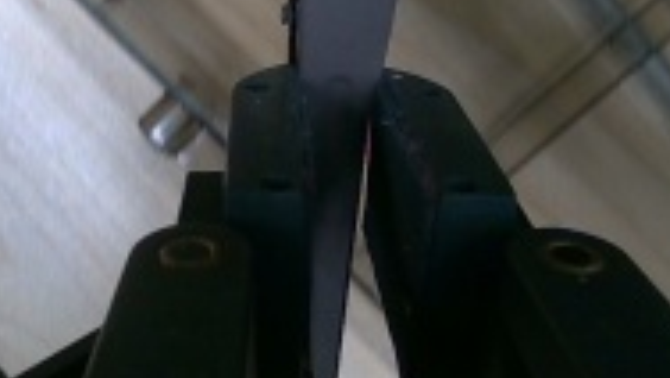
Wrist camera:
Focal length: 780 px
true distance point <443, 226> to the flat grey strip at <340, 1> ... 1.1 inches
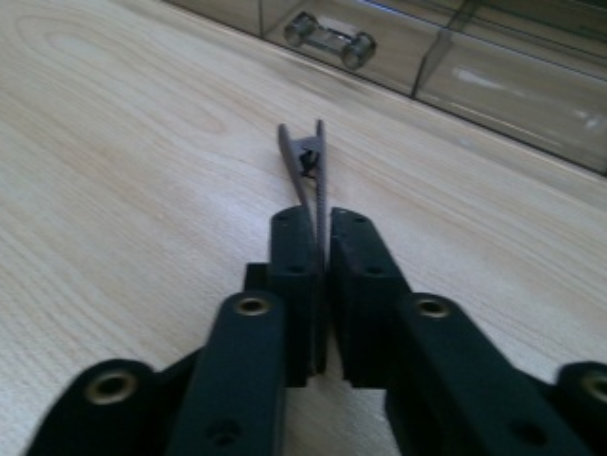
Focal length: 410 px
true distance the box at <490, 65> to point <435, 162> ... 1.4 inches
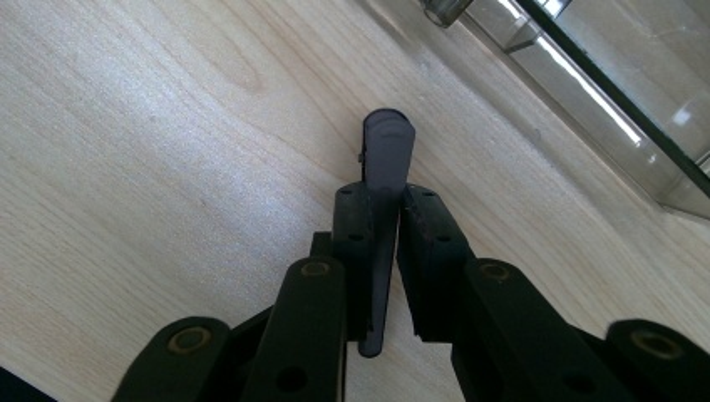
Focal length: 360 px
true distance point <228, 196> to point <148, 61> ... 1.8 inches
